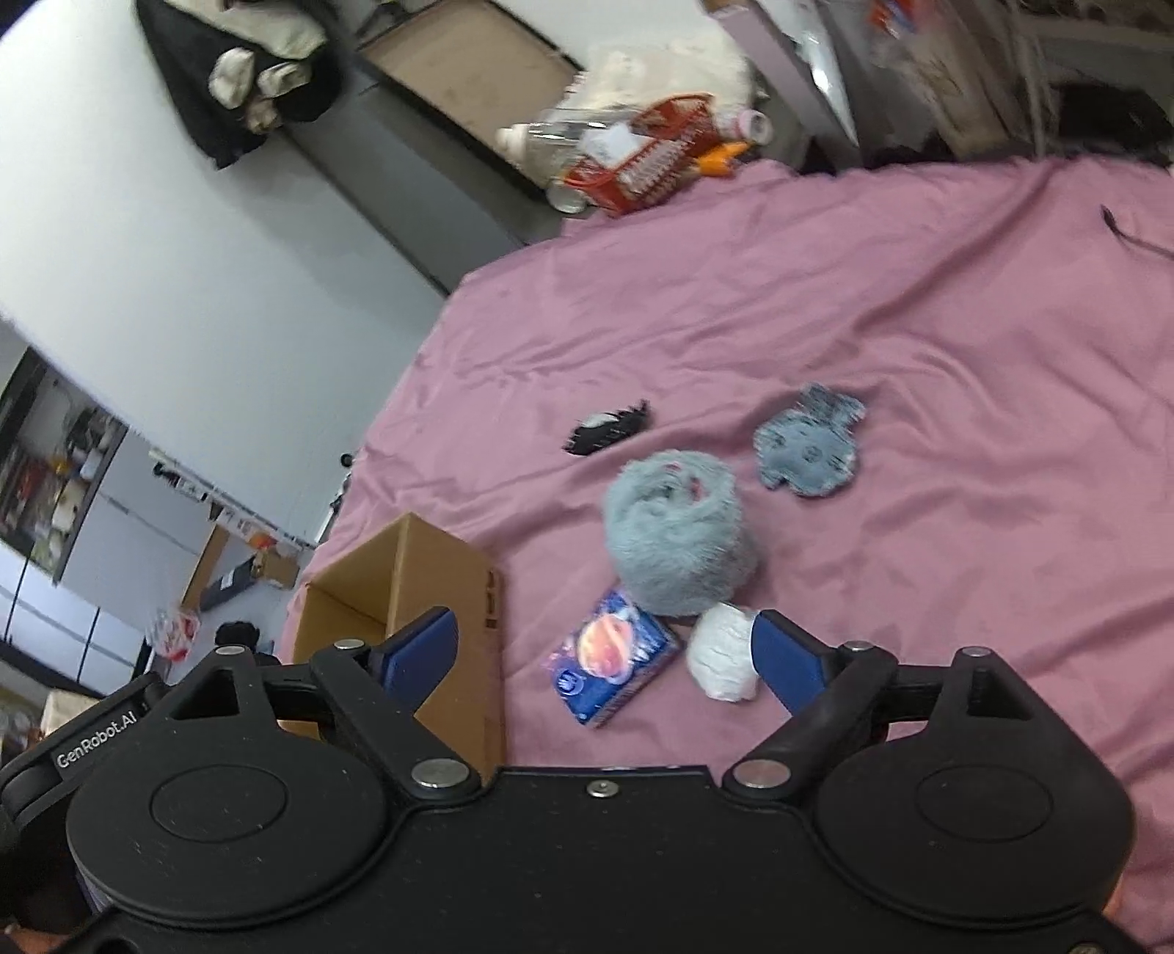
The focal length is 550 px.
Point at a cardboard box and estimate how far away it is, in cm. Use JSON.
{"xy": [409, 568], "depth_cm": 33.0}
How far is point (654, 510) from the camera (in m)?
0.268
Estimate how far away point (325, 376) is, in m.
1.451
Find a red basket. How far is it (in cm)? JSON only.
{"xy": [682, 130], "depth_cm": 56.3}
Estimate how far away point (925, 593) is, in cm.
22.9
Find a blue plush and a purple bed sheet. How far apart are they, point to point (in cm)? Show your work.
Blue plush: at (682, 548), depth ≈ 24.6 cm
Purple bed sheet: at (1000, 336), depth ≈ 26.6 cm
Difference in the image plane ≈ 24.4 cm
Depth difference = 26.6 - 24.6 = 2.0 cm
Straight-line distance = sqrt(difference in the image plane^2 + depth difference^2) = sqrt(24.4^2 + 2.0^2) = 24.5 cm
